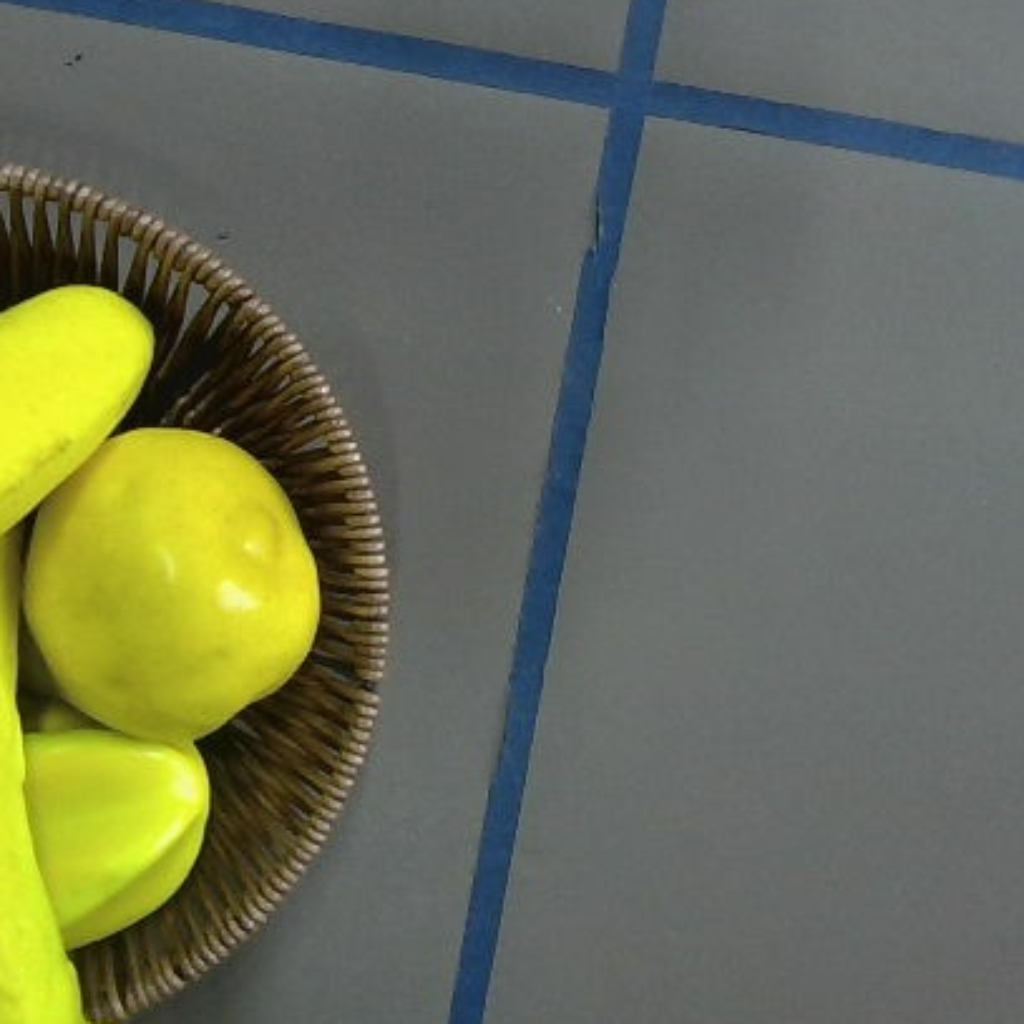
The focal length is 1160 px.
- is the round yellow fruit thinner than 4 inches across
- yes
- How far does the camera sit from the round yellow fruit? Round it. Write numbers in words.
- ten inches
